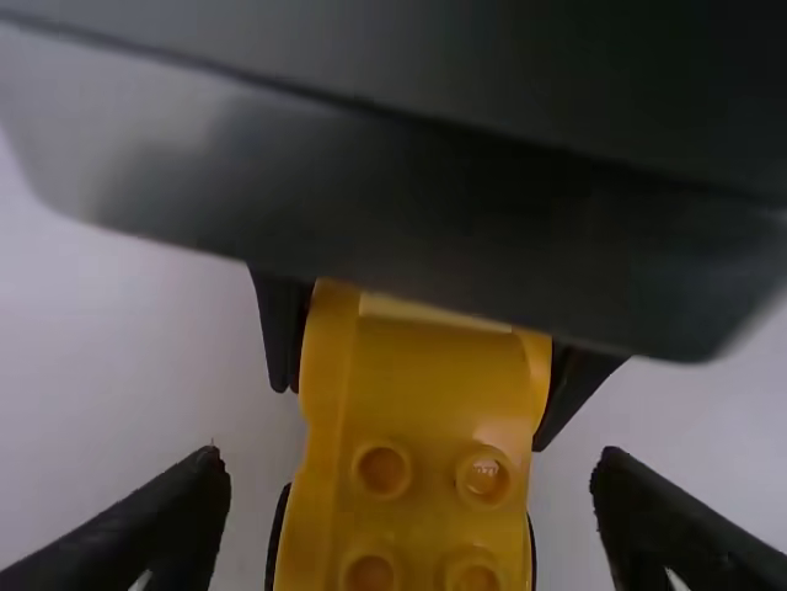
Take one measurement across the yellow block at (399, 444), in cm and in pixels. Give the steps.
Physical size ≈ 4.0 cm
Endpoints: (308, 436), (529, 457)
Apparent size = sqrt((529 - 308)^2 + (457 - 436)^2) = 222 px
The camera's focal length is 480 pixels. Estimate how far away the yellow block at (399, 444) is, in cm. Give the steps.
Depth = focal length * physical size / apparent size = 480 * 4.0 / 222 = 8.6 cm
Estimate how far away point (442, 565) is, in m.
0.08
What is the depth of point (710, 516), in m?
0.07
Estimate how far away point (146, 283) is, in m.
0.14
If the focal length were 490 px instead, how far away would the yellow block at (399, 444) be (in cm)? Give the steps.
Depth = focal length * physical size / apparent size = 490 * 4.0 / 222 = 8.8 cm
